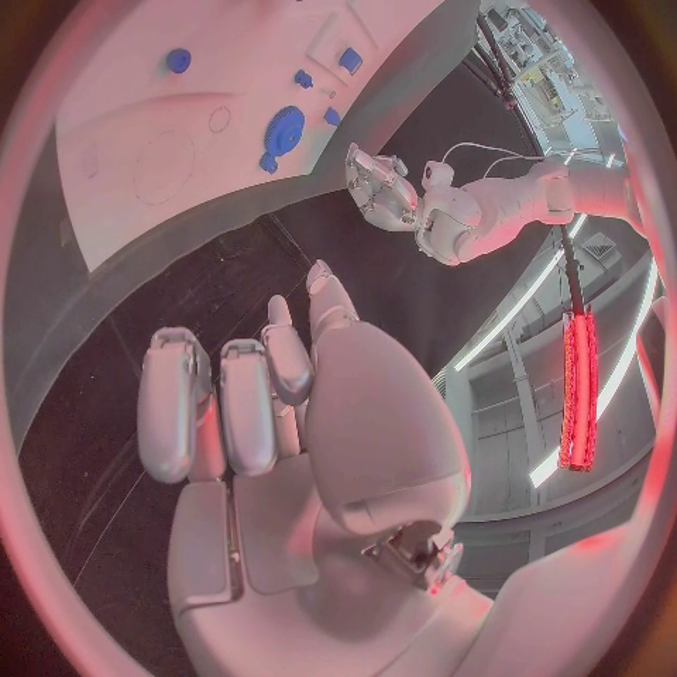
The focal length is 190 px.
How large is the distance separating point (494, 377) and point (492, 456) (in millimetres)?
941

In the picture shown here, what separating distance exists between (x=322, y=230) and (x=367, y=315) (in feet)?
1.54

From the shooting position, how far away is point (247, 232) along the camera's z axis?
2.493 feet

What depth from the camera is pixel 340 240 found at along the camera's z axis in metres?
0.95

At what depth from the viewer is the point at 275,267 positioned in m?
0.85

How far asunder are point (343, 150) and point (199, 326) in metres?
0.67

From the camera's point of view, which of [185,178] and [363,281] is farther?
[363,281]

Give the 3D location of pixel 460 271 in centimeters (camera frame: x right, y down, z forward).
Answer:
(75.3, -31.3, 94.1)

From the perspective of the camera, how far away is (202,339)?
619 millimetres

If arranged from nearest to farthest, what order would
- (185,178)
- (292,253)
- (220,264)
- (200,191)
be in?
(185,178), (200,191), (220,264), (292,253)

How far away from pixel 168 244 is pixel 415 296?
112.3cm

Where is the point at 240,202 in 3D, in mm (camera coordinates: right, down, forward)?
(-142, -169, 246)

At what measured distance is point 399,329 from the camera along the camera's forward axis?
3.787 feet

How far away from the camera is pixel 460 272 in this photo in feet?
3.11

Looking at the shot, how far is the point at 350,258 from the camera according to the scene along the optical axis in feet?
3.24

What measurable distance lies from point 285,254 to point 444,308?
37.99 inches

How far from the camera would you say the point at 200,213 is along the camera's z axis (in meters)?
0.19

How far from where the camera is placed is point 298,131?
19.1cm

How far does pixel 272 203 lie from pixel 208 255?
1.611ft

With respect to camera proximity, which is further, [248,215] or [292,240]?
[292,240]

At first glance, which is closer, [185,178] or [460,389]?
[185,178]

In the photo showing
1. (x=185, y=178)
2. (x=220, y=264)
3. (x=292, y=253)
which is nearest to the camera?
(x=185, y=178)

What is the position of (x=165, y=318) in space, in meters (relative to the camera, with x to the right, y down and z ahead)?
(-0.603, -0.058, 0.530)
